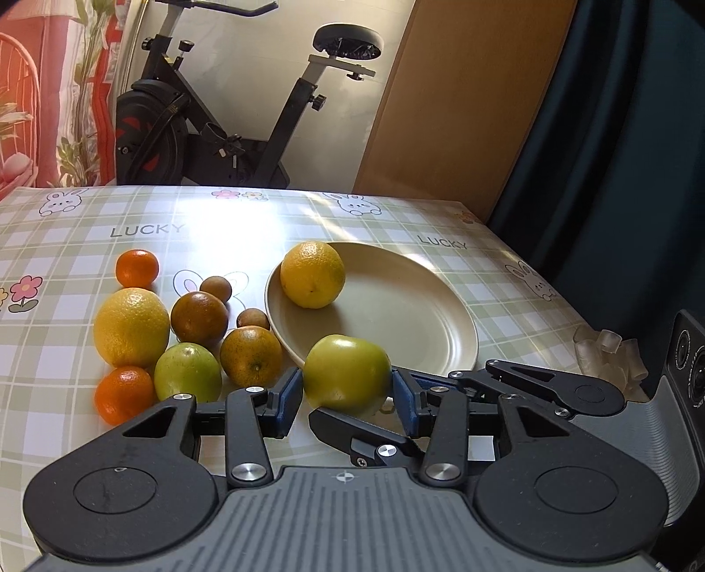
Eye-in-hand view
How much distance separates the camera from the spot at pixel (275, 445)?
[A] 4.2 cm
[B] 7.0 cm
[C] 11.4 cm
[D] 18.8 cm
[D] 18.8 cm

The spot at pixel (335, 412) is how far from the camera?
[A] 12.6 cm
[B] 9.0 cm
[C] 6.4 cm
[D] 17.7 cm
[A] 12.6 cm

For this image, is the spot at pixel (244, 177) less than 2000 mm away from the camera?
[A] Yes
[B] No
[A] Yes

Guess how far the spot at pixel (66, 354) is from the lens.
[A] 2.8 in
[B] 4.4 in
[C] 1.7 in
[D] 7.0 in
[D] 7.0 in

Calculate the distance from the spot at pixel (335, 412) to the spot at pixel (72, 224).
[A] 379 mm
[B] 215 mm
[A] 379 mm

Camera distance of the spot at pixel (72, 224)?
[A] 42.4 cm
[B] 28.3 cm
[B] 28.3 cm

